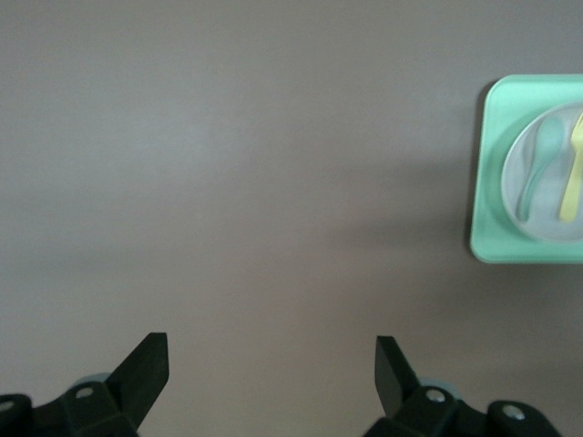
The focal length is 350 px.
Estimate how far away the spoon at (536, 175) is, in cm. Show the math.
Actual size ≈ 14.7 cm
Edges: (522, 220), (556, 117)
Size in pixels = √((556 - 522)² + (220 - 117)²) = 108 px
Distance from the camera = focal length · actual size / size in pixels = 350 · 14.7 / 108 = 47.6 cm
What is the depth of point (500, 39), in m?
0.480
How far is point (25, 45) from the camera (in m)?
0.489
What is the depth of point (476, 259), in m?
0.542
